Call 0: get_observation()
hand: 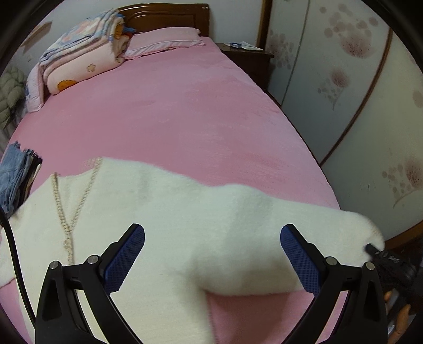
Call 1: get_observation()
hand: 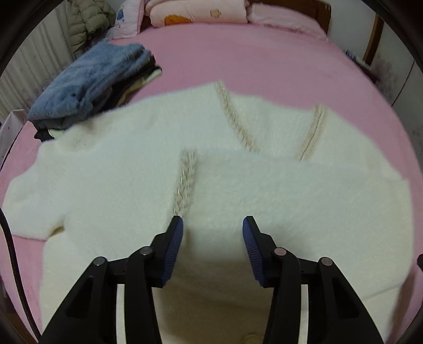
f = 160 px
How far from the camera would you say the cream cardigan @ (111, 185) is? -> 15.9 cm
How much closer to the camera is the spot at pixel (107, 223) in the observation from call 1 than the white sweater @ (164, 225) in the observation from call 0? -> 11.1 cm
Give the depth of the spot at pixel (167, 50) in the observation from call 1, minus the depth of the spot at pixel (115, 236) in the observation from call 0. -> 16.4 cm
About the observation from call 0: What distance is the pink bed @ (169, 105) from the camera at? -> 46.2 cm
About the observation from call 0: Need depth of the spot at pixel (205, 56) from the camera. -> 78.6 cm
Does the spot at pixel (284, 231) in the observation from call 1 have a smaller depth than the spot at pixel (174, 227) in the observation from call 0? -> yes
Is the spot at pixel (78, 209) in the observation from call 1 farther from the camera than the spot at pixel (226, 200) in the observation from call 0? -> no
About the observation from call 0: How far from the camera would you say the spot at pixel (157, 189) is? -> 28.9 cm
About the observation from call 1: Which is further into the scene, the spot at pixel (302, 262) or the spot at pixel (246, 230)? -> the spot at pixel (246, 230)
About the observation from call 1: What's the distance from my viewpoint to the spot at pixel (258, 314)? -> 10.1 cm
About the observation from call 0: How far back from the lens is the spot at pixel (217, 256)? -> 22.1 cm
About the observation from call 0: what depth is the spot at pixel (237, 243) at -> 23.3 cm
